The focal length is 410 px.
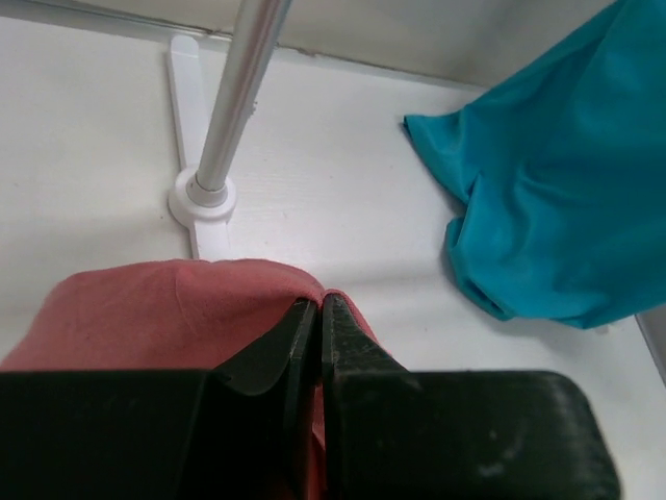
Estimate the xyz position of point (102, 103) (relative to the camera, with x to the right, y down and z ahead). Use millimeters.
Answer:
(-225, -147, 388)

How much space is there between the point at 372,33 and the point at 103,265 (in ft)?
1.459

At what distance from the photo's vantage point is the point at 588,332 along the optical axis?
0.539m

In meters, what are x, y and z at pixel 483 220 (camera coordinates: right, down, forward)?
(0.178, -0.043, 0.491)

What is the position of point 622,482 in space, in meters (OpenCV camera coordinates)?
(0.334, 0.264, 0.470)

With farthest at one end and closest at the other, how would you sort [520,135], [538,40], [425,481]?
[538,40]
[520,135]
[425,481]

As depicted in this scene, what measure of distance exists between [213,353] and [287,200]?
0.297m

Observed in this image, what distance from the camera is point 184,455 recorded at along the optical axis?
0.033 metres

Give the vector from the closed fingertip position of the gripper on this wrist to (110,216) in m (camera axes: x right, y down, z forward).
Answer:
(-0.191, -0.051, 0.203)

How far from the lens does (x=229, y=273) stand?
0.492ft

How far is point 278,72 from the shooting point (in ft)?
1.614

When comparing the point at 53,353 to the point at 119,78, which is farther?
the point at 119,78

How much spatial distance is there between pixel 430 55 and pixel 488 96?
0.372 ft

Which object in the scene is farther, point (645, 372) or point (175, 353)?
point (645, 372)

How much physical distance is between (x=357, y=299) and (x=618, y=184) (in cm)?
32.5

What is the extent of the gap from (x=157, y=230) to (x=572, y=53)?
1.699 ft

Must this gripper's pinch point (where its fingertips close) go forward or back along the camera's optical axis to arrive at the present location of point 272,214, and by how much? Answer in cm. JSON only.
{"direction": "forward", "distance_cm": 26.6}

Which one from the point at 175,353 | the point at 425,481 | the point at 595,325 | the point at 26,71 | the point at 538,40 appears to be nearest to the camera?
the point at 425,481

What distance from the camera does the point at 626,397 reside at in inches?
20.64

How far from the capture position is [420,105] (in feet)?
1.881

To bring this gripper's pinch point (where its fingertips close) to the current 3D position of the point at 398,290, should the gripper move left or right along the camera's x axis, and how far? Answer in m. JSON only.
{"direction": "right", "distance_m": 0.073}

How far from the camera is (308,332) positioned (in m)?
0.105

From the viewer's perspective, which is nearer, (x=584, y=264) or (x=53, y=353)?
(x=53, y=353)

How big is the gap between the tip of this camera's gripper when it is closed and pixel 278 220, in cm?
27.7

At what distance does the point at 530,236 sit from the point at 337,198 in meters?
0.243

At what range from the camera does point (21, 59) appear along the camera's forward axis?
0.374m

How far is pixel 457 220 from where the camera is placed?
50.4cm
